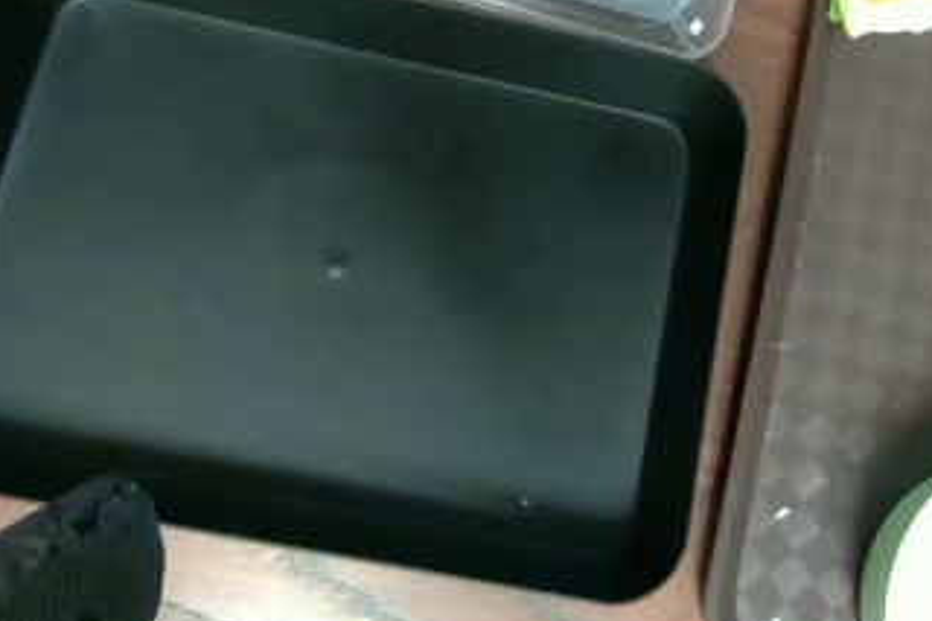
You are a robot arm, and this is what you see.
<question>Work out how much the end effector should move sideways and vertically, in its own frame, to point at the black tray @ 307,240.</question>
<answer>92 mm to the left and 97 mm down</answer>
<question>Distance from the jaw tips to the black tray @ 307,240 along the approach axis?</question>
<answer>231 mm</answer>
